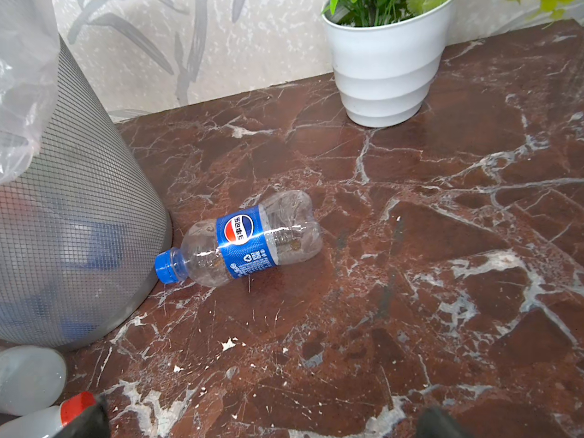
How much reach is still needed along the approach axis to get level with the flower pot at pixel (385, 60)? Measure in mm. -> Looking down the gripper's axis, the fingertips are behind the flower pot at pixel (385, 60) by 279 millimetres.
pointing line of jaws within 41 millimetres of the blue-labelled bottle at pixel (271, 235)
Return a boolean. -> true
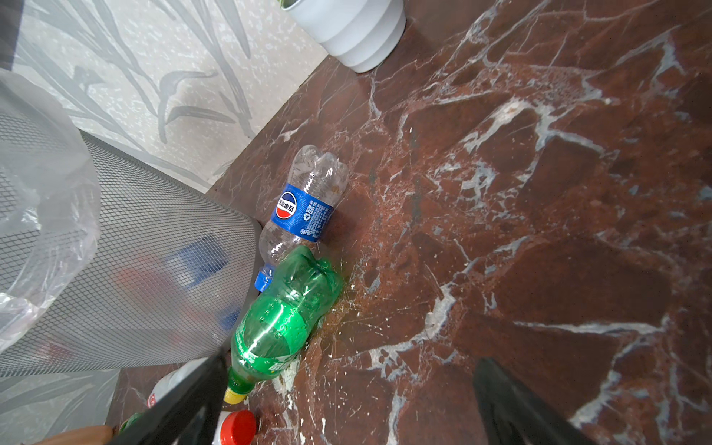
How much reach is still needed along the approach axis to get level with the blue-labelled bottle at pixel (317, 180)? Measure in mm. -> Looking down the gripper's axis, the fingertips are behind the blue-labelled bottle at pixel (317, 180) by 178 millimetres.
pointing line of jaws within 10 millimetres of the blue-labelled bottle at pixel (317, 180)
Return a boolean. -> false
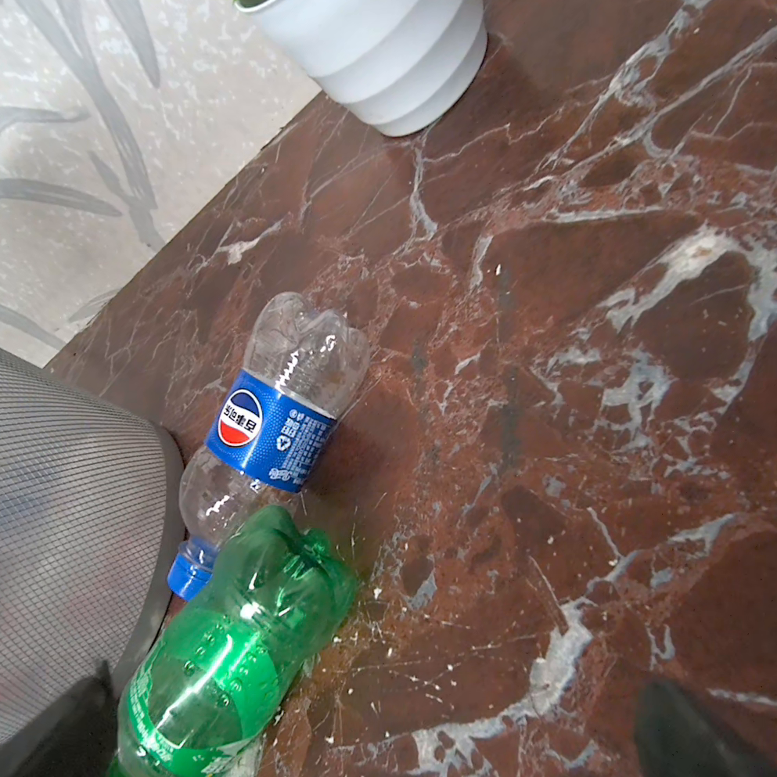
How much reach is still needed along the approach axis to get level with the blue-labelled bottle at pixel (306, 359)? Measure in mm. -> Looking down the gripper's axis, the fingertips are behind the blue-labelled bottle at pixel (306, 359) by 171 millimetres.
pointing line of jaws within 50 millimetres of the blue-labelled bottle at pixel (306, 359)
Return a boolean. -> true
